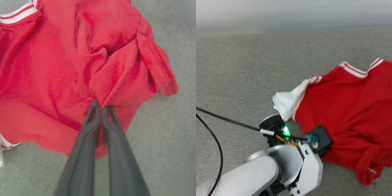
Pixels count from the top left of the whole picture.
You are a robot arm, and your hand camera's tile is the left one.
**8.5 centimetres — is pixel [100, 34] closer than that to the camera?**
No.

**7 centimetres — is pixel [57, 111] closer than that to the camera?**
No.

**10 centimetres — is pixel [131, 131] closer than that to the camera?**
No.

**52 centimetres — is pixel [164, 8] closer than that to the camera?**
Yes.

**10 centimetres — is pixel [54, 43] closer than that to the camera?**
No.

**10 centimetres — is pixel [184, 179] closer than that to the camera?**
No.

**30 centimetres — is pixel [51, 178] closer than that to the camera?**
Yes.

